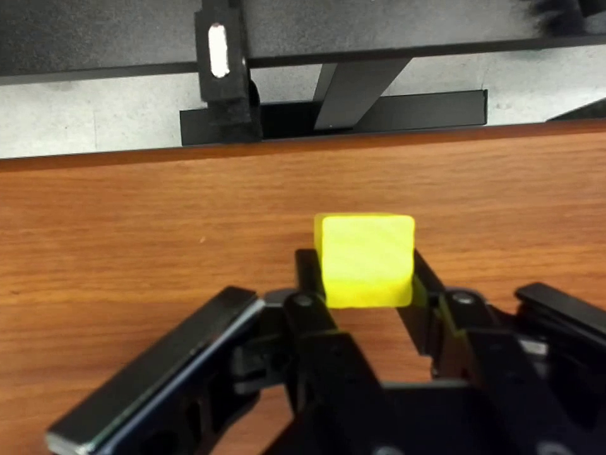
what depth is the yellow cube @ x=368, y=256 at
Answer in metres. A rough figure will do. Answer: about 0.16 metres
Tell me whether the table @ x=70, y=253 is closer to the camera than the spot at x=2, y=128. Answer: yes
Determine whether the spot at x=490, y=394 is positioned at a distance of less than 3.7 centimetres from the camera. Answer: no
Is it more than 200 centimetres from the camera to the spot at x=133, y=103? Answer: no
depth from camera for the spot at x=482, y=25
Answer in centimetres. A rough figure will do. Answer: about 22 centimetres
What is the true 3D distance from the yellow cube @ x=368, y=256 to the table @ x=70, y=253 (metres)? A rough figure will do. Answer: about 0.14 metres
